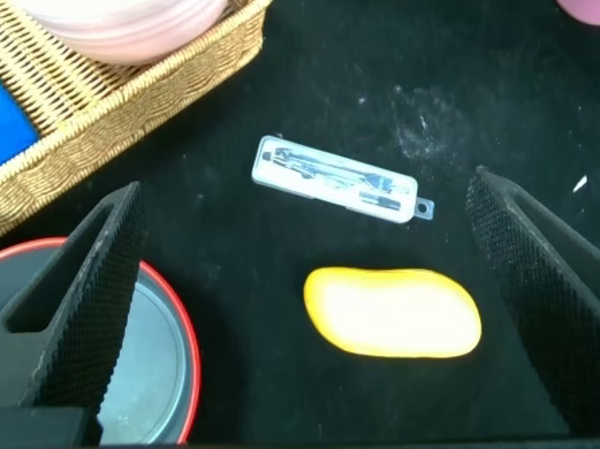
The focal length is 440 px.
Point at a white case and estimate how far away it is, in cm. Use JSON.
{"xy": [332, 179], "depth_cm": 32.7}
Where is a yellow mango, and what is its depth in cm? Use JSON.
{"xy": [392, 311], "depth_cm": 27.3}
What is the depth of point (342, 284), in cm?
27.9
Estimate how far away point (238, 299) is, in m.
0.302
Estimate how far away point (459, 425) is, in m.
0.301
